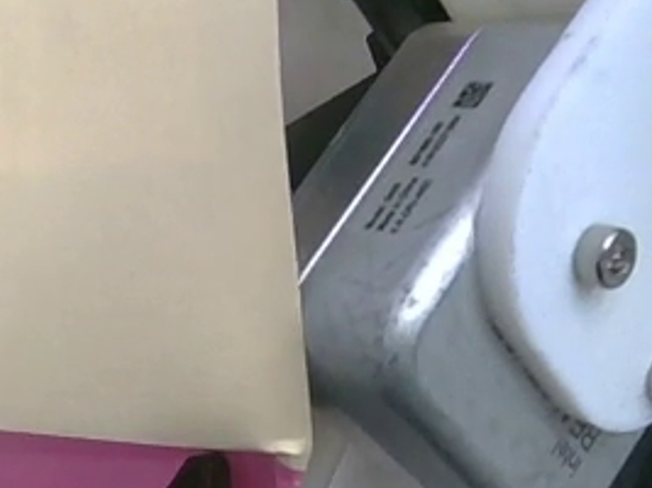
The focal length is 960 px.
Judging from the image, how far is point x=394, y=84 from point x=32, y=403? Measure in cm. Format: JSON
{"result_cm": 5.6}
I'd like the distance from the camera to point x=172, y=220. Measure in cm. Format: JSON
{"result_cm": 11.1}
Checking: how far is point x=626, y=442 from my camera right now? Measure in cm. Format: JSON
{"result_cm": 9.7}
does point x=431, y=67 exceed 20 centimetres in distance from the camera
Format: JSON
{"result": false}
What's the range from the camera to point x=32, y=403? Measure in cm. Format: JSON
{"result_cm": 11.3}
How far is point x=394, y=84 from where the picture was taken? Measure in cm. Format: JSON
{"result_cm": 10.5}
Roughly how far is point x=245, y=164 from point x=172, y=220 in the actual scene? Measure in cm. Format: JSON
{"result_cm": 1.1}
